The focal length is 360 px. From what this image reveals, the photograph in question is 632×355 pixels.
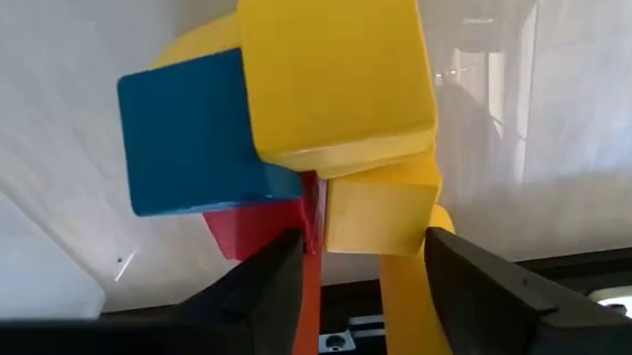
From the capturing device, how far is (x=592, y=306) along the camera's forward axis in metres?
0.058

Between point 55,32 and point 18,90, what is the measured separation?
0.93 inches

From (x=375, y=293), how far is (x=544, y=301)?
10.4 cm

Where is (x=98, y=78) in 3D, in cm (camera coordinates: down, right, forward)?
(-2.7, -5.8, 10.0)

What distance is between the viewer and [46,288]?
166 mm

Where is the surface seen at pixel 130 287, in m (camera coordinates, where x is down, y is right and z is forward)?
(0.049, -0.083, 0.164)

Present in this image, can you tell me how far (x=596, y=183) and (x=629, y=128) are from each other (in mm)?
22

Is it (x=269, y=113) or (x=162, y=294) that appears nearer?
(x=269, y=113)

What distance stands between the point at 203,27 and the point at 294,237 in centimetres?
5.7

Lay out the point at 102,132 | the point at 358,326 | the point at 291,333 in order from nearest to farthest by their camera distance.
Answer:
the point at 291,333
the point at 102,132
the point at 358,326

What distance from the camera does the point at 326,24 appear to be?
0.066m

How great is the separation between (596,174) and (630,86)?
3.2 centimetres

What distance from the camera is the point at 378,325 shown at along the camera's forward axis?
16.0 cm

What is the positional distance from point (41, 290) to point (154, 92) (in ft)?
0.485

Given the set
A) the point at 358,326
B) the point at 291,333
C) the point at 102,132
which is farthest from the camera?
the point at 358,326

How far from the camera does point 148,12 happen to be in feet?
0.290

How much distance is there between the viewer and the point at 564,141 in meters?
0.109

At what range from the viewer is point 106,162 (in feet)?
0.387

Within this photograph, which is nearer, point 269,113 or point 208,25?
point 269,113

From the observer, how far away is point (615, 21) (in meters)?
0.087

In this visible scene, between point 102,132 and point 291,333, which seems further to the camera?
point 102,132

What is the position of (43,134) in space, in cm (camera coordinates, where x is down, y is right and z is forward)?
(-1.3, -8.2, 11.2)

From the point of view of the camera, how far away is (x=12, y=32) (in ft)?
0.302
